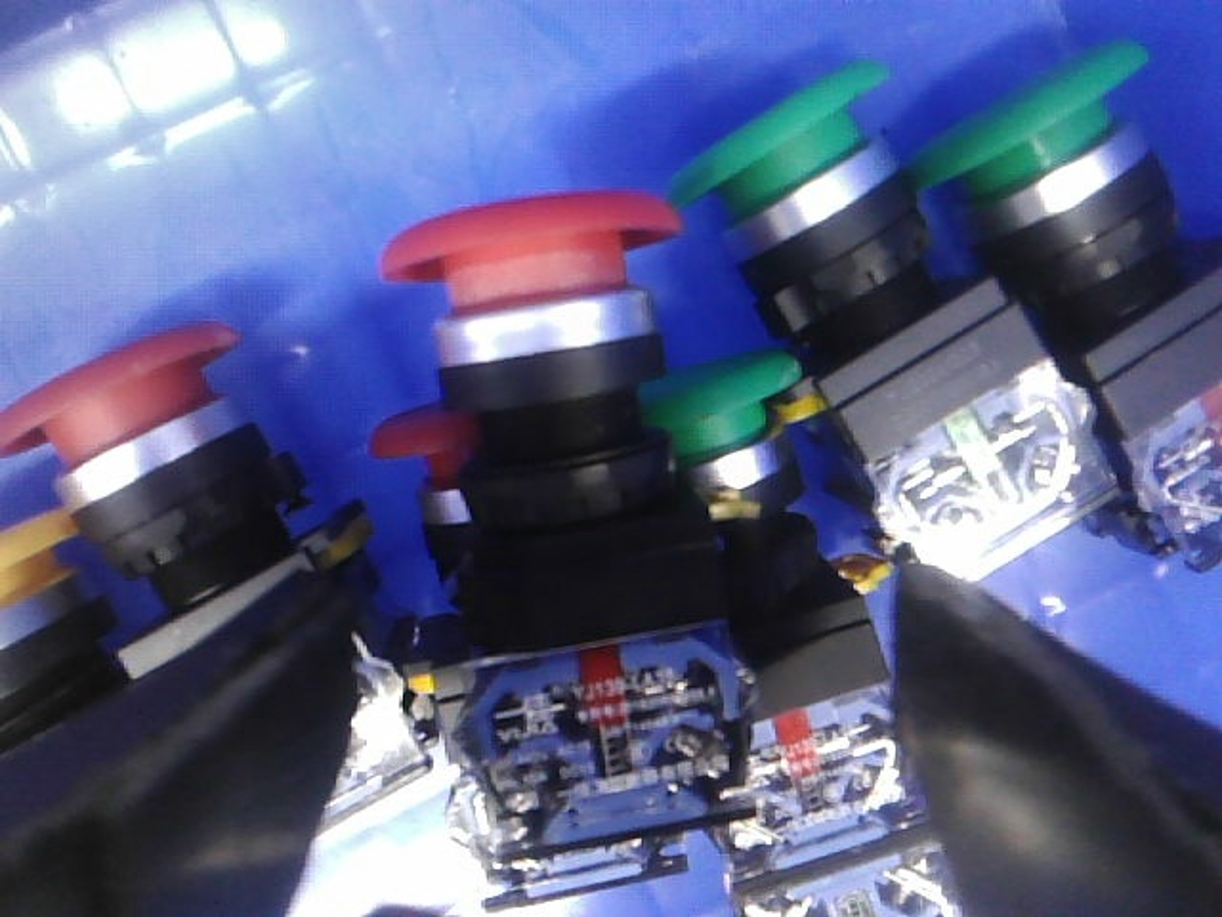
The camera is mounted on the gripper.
In this picture, how far from the camera is the red mushroom-head button @ [554, 247], in meters?
0.109 meters, roughly.
length the red mushroom-head button @ [554, 247] please
[meters]
Estimated 0.037 meters.
the red mushroom-head button @ [554, 247] how wide
[meters]
It measures about 0.012 meters.
